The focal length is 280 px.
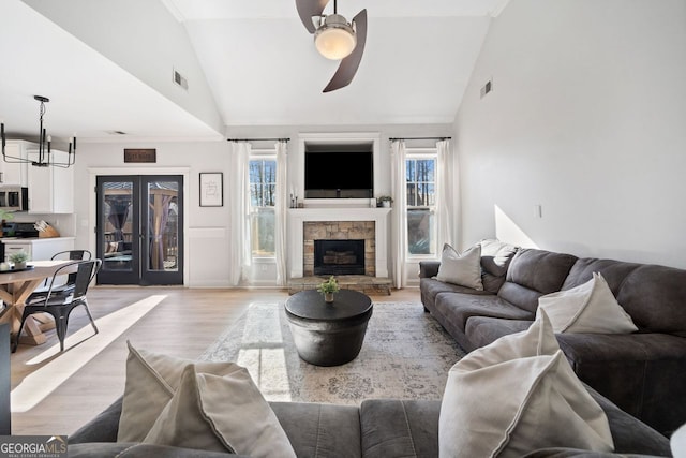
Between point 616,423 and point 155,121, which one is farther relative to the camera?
point 155,121

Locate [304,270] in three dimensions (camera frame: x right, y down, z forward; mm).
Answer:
(-685, 752, 5035)

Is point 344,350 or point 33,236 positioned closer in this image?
point 344,350

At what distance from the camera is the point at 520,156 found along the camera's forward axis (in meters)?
3.31

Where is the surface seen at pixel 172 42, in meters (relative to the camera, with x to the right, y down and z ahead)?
(-2.16, -2.36, 3.54)

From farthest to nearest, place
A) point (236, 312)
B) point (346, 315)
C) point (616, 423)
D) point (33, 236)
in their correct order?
point (33, 236) > point (236, 312) > point (346, 315) > point (616, 423)

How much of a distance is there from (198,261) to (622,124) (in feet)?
18.8

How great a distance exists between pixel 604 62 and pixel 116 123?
5.94m

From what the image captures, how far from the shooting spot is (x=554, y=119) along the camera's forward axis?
276 centimetres

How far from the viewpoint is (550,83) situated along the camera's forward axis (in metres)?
2.78

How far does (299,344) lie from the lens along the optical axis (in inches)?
95.0

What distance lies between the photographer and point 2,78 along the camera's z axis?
2.87m

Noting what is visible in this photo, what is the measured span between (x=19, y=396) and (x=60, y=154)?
456 centimetres

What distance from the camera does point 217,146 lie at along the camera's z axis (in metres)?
5.09

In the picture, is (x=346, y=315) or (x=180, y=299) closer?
(x=346, y=315)

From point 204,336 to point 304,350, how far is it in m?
1.36

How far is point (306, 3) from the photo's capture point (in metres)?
2.09

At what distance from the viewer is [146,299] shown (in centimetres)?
434

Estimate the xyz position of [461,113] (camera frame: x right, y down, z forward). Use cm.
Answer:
(203, -199, 480)

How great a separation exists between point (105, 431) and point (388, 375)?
1.89m

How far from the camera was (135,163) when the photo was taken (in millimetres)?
5074

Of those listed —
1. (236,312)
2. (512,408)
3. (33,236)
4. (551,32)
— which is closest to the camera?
(512,408)

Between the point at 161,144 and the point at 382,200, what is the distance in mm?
4120
